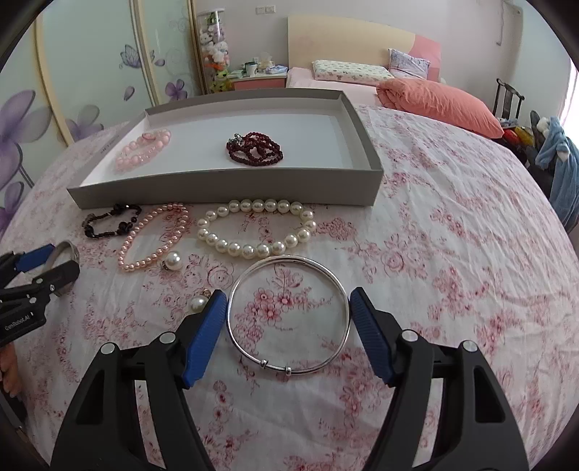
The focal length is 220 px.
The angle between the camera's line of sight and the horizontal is 53 degrees.
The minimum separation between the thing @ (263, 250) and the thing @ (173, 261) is 1.9 cm.
